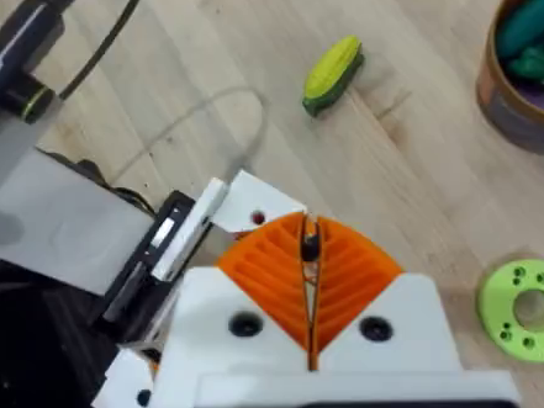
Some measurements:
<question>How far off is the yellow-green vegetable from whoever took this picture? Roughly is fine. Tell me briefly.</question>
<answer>Looks like 45 centimetres.</answer>
